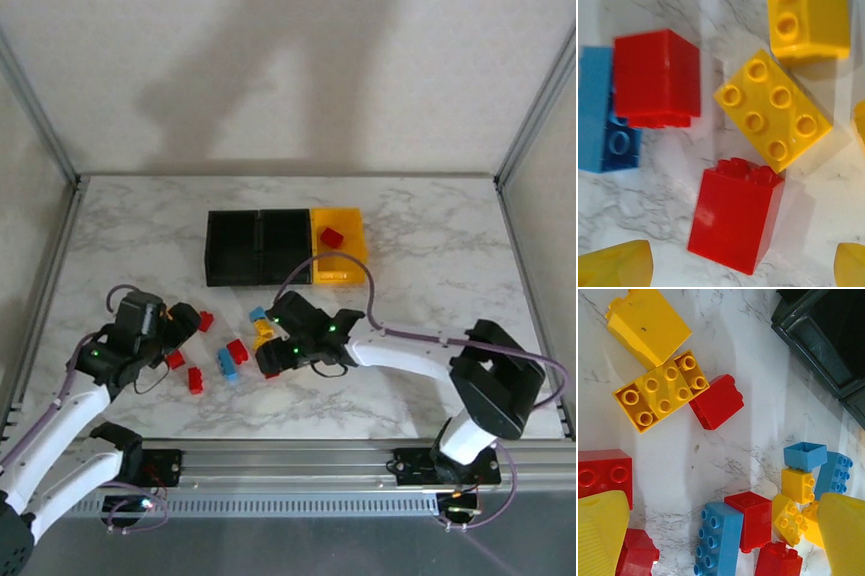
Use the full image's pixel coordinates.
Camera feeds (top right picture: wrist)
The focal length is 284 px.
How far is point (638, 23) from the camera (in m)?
0.168
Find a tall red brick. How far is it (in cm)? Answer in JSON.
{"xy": [735, 214], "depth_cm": 11.9}
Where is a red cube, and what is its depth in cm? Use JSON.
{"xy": [656, 77], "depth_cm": 12.9}
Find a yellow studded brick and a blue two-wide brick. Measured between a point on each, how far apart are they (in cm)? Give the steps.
Yellow studded brick: pixel (772, 110), depth ~ 12.4 cm
Blue two-wide brick: pixel (598, 127), depth ~ 14.0 cm
Difference across the image ~ 8.5 cm
Depth difference = 14.0 - 12.4 = 1.6 cm
Total distance = sqrt(difference across the image**2 + depth difference**2) = sqrt(8.5**2 + 1.6**2) = 8.6 cm
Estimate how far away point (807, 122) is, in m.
0.119
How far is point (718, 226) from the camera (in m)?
0.121
